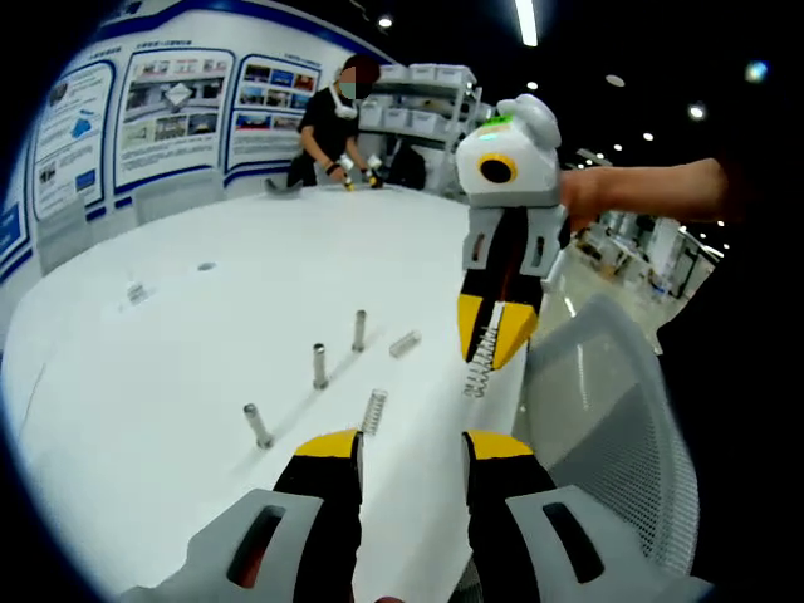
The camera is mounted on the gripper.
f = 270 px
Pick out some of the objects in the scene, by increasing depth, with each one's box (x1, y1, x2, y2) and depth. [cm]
1. metal cylinder: [244, 403, 273, 450], 19.2 cm
2. metal cylinder: [313, 343, 328, 389], 26.8 cm
3. metal cylinder: [352, 310, 367, 353], 31.1 cm
4. metal cylinder: [389, 330, 421, 358], 35.8 cm
5. white storage bin: [411, 111, 447, 134], 213.6 cm
6. white storage bin: [384, 108, 410, 129], 221.6 cm
7. white storage bin: [359, 100, 383, 128], 223.2 cm

